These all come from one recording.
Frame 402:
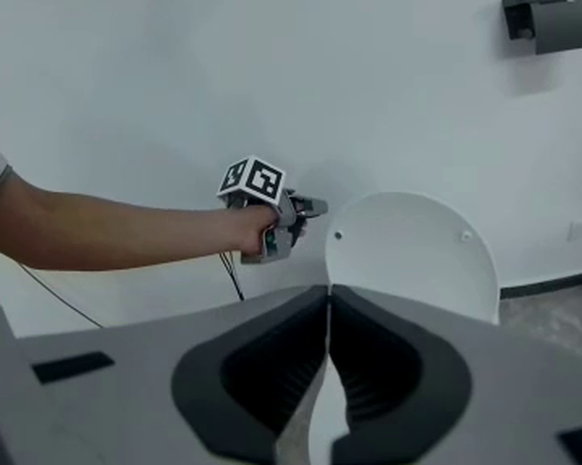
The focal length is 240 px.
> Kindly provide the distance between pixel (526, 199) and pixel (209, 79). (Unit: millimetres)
1092
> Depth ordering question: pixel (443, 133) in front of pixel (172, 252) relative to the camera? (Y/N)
N
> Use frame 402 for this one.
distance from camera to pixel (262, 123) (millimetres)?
735
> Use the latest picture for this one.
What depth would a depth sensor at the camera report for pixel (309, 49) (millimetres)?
516
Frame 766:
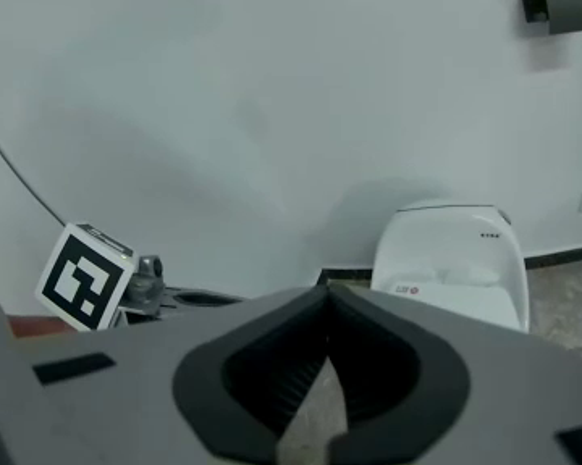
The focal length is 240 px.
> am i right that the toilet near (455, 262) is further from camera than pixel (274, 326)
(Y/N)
Y
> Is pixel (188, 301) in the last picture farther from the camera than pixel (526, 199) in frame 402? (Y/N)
N
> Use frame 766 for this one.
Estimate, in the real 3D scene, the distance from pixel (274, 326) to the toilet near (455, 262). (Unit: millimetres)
671
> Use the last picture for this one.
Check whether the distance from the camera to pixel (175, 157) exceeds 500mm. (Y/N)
Y
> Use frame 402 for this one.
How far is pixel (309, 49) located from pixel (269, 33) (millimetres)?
129
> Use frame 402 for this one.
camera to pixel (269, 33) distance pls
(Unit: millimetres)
522
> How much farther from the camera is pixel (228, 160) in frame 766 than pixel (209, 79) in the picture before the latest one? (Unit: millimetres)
176
